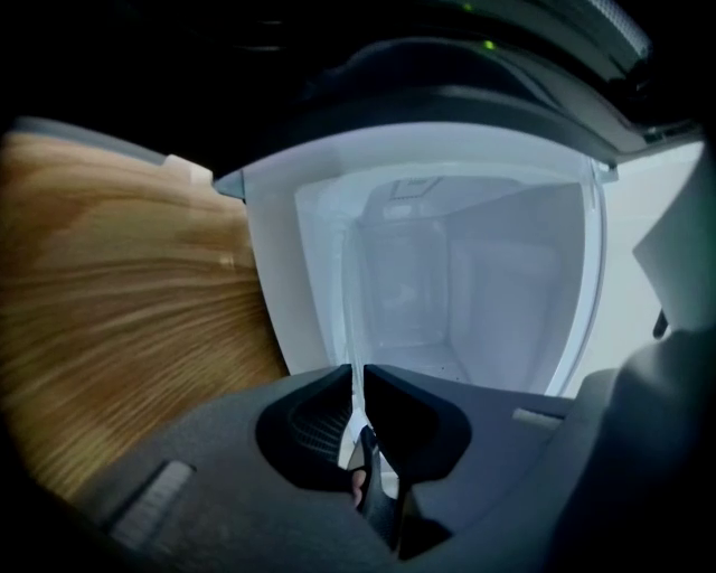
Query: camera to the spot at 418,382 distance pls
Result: 0.070 meters
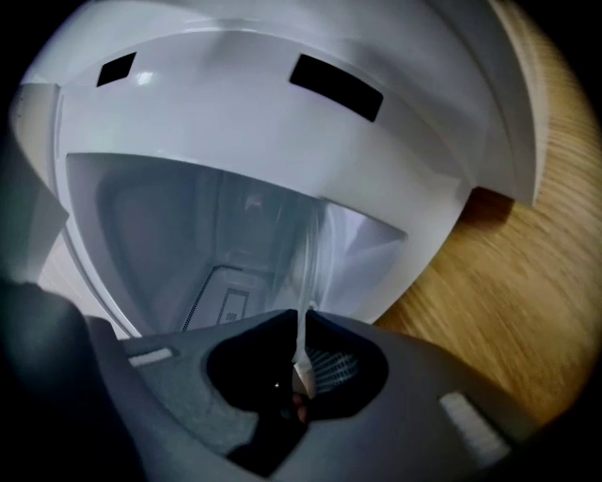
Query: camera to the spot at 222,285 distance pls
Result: 0.327 meters
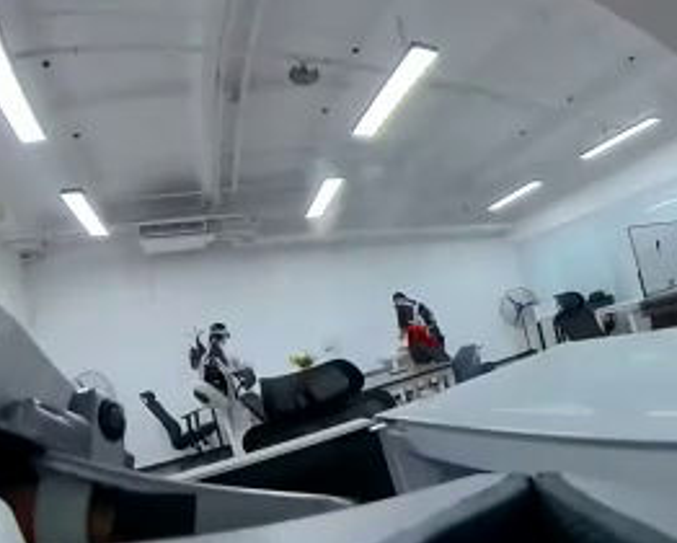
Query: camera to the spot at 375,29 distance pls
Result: 2.986 meters
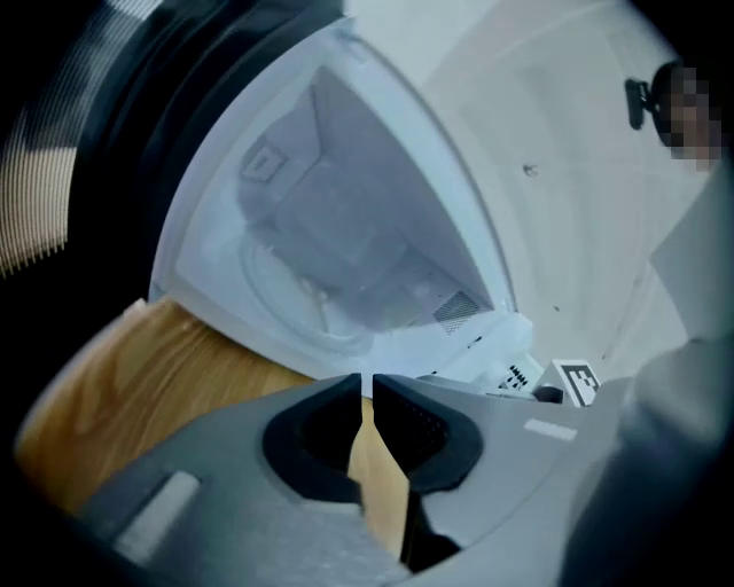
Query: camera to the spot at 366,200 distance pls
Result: 0.334 meters
